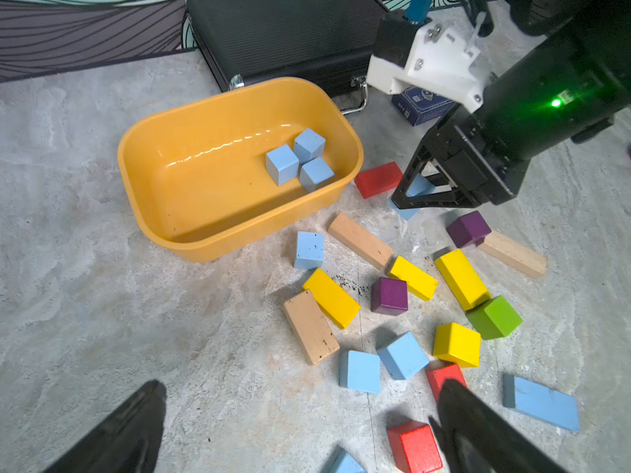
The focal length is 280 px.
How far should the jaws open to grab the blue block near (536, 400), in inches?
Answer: approx. 1.2 inches
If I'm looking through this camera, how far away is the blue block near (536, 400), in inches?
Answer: approx. 10.4 inches
